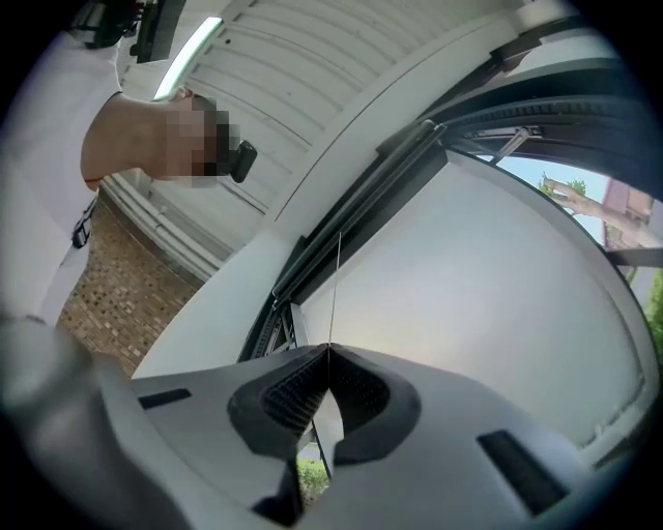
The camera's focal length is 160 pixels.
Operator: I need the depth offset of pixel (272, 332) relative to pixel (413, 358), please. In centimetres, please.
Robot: ~21.2 centimetres
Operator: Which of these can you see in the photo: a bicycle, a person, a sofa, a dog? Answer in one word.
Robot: Person
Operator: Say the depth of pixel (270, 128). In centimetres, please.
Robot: ~105.2 centimetres
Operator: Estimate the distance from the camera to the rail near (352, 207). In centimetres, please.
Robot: ~44.8 centimetres
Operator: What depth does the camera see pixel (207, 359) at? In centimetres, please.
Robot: ~35.3 centimetres
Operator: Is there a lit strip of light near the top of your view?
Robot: Yes, a long bright light is on near the top left.
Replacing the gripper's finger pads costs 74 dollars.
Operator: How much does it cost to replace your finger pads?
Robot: 74 dollars
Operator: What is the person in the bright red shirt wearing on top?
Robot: The shirt is white, not red.
